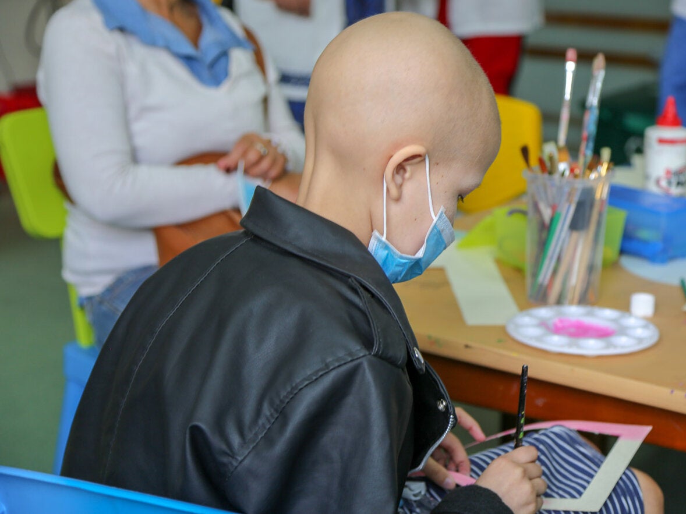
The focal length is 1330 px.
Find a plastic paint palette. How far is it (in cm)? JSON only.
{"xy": [581, 330], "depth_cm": 143.6}
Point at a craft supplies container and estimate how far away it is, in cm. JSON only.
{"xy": [565, 238], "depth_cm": 150.1}
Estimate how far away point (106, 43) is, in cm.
175.7
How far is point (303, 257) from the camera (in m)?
1.173
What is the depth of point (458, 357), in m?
1.418
